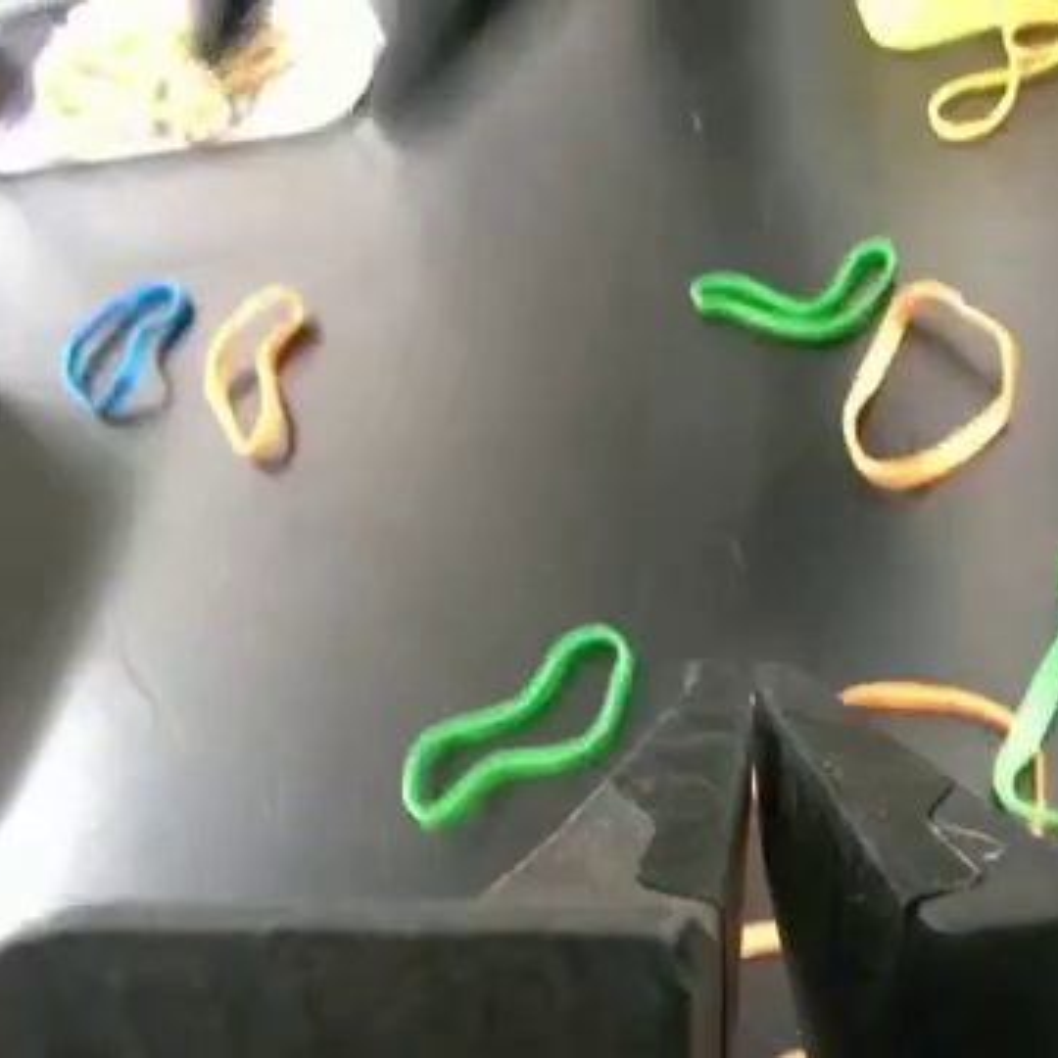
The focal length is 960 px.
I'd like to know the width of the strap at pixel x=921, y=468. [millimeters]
47 millimeters

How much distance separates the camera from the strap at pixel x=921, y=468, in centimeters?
27.0 centimeters

